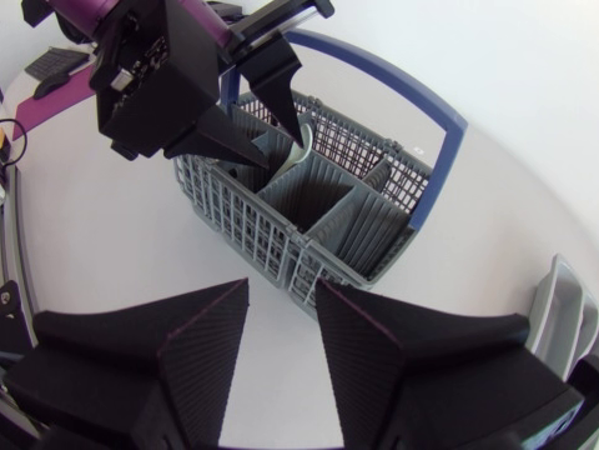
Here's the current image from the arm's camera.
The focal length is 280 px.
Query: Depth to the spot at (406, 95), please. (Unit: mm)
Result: 148 millimeters
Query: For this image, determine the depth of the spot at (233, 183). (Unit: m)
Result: 0.212 meters
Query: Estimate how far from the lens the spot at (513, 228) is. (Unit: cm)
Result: 39.4 centimeters
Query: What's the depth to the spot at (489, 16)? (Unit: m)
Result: 0.397 meters
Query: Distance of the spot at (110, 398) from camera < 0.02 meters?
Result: no
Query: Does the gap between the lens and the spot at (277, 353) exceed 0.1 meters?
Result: yes
